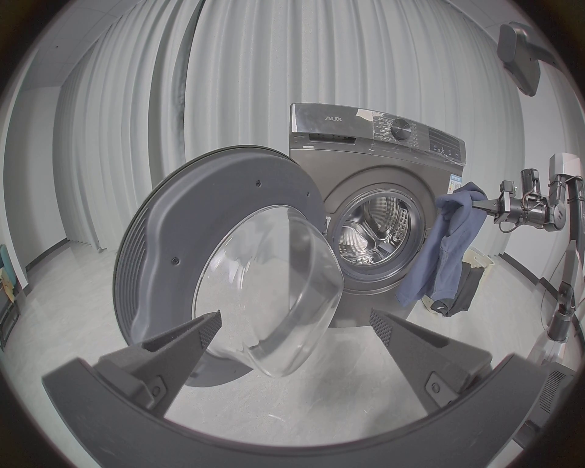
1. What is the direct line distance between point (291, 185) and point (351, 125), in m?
0.258
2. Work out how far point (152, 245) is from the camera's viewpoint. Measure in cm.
11.1
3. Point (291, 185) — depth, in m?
0.247
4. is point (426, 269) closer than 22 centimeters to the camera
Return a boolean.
false
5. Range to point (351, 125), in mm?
334
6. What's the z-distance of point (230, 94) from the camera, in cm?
67.3
